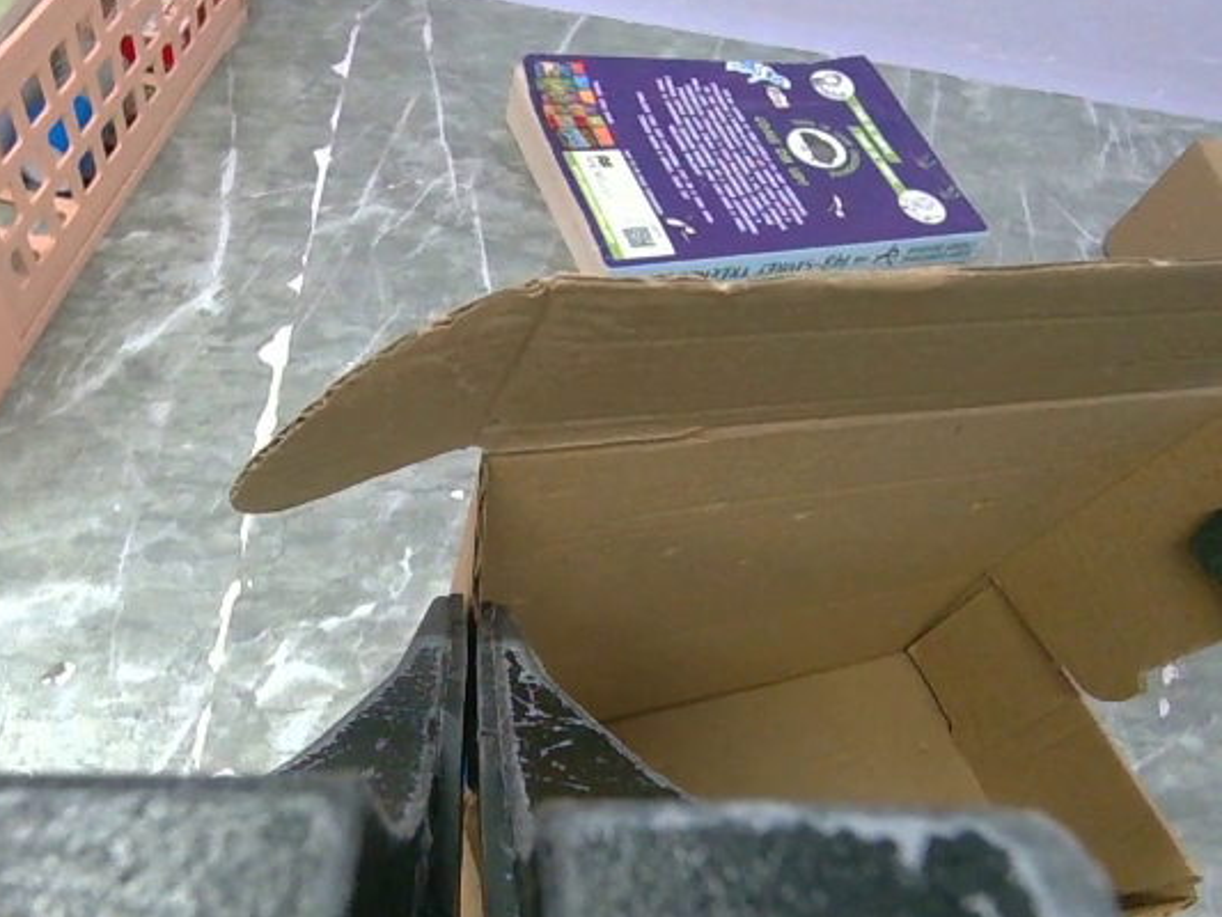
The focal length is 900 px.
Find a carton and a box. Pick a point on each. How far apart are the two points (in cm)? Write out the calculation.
Carton: pixel (833, 530), depth ≈ 19.9 cm
Box: pixel (709, 168), depth ≈ 40.6 cm
Offset in the image plane ≈ 16.5 cm
Depth offset = 40.6 - 19.9 = 20.7 cm
Distance = √(offset in the image plane² + depth offset²) = √(16.5² + 20.7²) = 26.5 cm
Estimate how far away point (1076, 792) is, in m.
0.243
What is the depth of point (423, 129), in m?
0.426
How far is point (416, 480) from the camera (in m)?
0.315
